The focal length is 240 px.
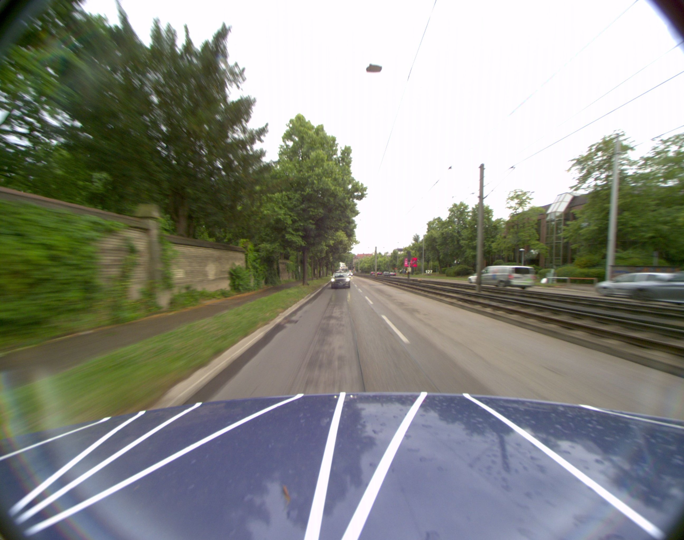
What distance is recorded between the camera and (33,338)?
4.45 metres

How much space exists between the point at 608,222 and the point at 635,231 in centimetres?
242

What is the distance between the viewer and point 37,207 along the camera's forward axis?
189 inches

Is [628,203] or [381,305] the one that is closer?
[381,305]

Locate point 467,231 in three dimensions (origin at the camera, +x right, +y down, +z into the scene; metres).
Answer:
(23.15, -7.65, 44.82)

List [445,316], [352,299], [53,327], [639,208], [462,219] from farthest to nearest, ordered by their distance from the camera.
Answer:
1. [462,219]
2. [639,208]
3. [352,299]
4. [445,316]
5. [53,327]

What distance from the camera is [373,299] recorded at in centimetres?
1397

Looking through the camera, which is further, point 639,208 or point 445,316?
point 639,208

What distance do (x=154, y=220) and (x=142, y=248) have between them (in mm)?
972

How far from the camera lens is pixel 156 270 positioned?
7488 millimetres

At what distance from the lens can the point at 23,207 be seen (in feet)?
15.0

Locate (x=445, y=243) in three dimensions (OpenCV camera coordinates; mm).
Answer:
(22737, -6552, 53474)

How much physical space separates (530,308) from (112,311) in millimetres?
14143

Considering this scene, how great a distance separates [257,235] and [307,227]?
5.19 m

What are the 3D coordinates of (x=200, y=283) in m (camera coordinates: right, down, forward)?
(-6.16, 0.46, 10.39)

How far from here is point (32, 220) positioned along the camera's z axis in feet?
14.5

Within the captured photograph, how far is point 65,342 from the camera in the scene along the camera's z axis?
4797 millimetres

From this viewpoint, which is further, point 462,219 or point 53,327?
point 462,219

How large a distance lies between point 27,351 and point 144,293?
3.22 meters

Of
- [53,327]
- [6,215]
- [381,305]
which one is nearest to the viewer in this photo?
[6,215]

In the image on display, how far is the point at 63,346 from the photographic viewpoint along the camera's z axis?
15.4 ft

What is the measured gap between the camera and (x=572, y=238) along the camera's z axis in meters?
25.1

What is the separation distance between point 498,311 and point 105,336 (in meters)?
12.4
